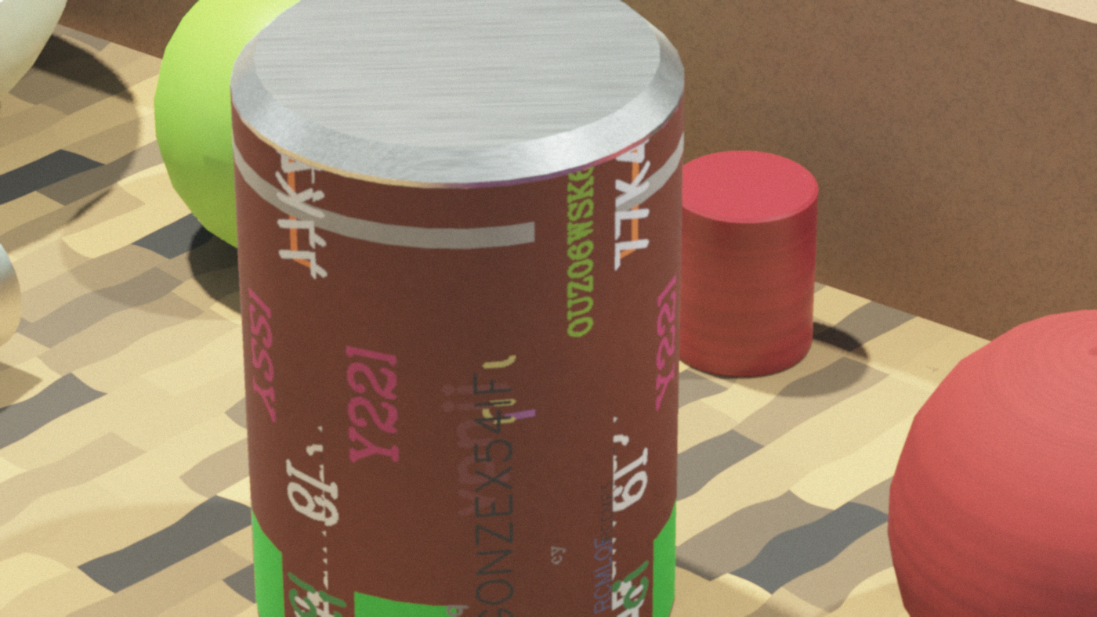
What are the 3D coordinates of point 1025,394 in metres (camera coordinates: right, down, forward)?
(0.077, 0.014, 0.608)

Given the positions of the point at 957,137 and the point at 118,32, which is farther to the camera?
the point at 118,32

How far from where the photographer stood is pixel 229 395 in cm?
73.0

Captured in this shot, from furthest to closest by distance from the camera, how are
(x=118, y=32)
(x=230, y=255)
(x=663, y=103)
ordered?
(x=118, y=32), (x=230, y=255), (x=663, y=103)

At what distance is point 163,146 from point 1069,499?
0.235 meters

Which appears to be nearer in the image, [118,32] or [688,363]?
[688,363]

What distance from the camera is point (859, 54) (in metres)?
0.737

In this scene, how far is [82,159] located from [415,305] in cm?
23.6

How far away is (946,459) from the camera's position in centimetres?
61.2

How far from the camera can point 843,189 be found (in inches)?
29.66

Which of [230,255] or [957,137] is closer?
[957,137]

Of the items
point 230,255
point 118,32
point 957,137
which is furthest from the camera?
point 118,32

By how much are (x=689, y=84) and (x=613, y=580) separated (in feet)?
0.532

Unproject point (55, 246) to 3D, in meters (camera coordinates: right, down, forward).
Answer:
(-0.102, -0.013, 0.781)

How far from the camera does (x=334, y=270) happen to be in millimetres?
597

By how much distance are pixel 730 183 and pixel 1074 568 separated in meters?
0.157

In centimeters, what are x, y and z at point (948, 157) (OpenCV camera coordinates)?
(7.8, -2.9, 73.4)

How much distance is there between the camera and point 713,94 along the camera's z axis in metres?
0.763

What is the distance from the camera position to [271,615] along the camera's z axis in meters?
0.649

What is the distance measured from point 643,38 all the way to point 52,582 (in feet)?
0.498

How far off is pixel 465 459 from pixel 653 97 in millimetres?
66

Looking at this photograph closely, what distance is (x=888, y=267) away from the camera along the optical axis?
0.755 metres

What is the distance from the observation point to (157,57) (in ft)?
2.808
